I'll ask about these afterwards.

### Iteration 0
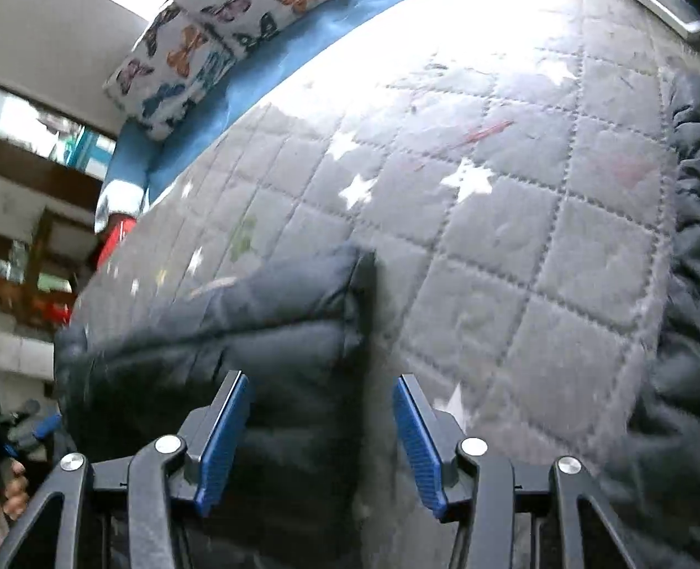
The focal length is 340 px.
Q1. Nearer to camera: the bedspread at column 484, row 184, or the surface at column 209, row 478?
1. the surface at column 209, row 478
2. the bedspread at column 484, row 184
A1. 1.


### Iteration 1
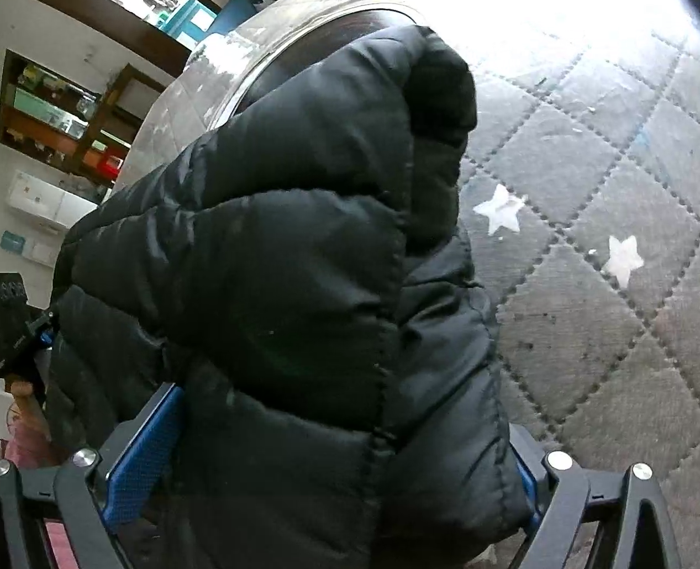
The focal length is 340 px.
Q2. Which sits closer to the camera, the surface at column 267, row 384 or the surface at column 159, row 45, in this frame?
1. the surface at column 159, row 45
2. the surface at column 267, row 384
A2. 2.

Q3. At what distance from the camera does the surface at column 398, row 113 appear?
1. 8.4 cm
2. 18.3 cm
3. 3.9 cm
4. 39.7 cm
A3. 1.

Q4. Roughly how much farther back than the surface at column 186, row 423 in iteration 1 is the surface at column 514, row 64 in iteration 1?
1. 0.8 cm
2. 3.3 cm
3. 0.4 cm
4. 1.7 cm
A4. 2.

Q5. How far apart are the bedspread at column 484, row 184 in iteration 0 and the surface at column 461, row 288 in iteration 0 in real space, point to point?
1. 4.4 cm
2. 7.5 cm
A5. 1.

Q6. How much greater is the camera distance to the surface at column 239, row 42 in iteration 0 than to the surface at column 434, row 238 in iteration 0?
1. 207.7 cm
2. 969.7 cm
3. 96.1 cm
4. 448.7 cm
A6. 3.

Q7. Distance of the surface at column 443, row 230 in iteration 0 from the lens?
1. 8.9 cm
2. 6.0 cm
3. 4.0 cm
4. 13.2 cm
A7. 4.

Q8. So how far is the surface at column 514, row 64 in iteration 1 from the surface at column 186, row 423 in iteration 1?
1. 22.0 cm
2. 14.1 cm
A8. 1.

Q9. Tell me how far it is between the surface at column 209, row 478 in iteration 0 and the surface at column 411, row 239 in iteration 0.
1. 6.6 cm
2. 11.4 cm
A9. 2.

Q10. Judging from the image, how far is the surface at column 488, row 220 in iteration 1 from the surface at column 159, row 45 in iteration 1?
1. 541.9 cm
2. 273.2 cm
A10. 2.

